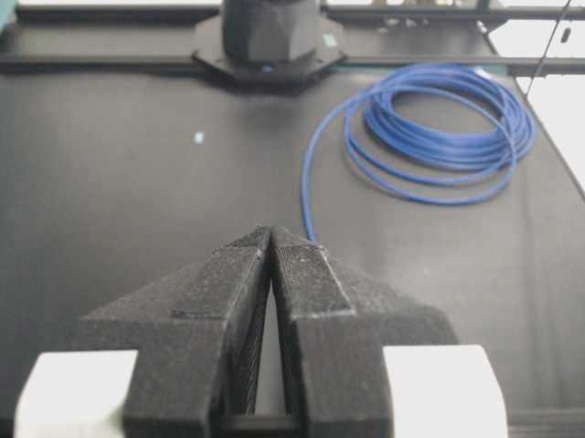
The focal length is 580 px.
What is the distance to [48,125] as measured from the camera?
536 mm

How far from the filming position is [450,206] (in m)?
0.461

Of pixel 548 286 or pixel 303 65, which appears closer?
pixel 548 286

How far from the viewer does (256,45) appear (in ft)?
1.798

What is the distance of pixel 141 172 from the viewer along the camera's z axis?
0.483m

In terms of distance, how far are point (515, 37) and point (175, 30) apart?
0.388 metres

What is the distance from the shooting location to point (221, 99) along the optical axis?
578 mm

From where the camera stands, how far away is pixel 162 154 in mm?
503

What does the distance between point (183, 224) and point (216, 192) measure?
0.044m

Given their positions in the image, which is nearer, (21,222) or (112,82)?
(21,222)

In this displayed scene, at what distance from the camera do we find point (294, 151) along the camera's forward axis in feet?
1.673

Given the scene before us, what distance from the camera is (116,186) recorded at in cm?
46.9

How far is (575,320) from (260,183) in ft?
0.816

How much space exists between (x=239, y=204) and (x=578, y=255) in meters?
0.255

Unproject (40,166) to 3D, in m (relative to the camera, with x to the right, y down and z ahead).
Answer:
(-0.203, -0.041, 0.488)

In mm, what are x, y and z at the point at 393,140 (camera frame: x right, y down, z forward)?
(98, -65, 510)

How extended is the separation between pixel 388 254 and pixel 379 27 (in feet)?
1.179

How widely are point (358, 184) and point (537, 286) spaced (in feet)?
0.516

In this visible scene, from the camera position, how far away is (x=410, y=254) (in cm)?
42.2

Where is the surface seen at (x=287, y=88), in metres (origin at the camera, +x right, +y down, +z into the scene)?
(0.006, -0.130, 0.595)

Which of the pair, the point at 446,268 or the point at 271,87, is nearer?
the point at 446,268
